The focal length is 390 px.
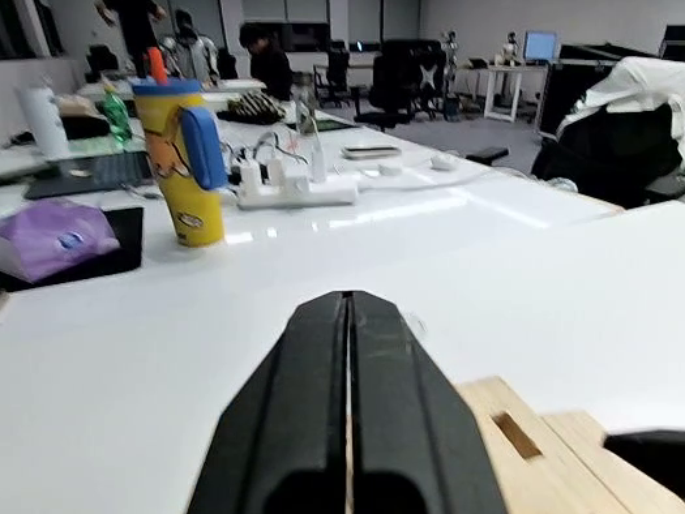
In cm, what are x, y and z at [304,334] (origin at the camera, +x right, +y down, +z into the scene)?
(-0.7, 1.5, 7.6)

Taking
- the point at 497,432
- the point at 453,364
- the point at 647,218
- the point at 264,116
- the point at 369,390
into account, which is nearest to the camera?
the point at 369,390

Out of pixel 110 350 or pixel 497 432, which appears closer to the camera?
pixel 497 432

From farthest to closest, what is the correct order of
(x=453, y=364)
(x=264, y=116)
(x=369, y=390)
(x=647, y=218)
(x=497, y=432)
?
(x=264, y=116)
(x=647, y=218)
(x=453, y=364)
(x=497, y=432)
(x=369, y=390)

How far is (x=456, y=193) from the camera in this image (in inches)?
30.43

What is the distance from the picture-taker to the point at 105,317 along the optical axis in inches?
16.37

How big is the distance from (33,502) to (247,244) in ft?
1.269

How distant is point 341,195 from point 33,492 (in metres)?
0.586

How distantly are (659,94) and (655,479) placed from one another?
1.861 metres

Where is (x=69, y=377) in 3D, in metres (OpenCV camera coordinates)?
(-0.231, 0.103, 0.332)

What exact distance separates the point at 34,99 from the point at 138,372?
1.060 metres

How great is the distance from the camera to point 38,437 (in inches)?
10.85

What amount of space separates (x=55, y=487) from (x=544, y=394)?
1.131ft

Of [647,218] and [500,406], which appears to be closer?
[500,406]

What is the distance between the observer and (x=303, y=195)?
710 mm

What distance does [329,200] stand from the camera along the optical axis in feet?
2.378

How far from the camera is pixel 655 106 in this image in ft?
4.939

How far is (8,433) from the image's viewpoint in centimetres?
27.9

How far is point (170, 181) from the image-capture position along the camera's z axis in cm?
53.2

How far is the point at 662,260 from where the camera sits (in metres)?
0.504

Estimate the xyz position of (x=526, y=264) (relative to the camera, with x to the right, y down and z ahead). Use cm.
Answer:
(23.2, 1.0, 50.0)

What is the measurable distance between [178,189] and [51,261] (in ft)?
0.572

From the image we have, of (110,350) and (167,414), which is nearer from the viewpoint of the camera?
(167,414)
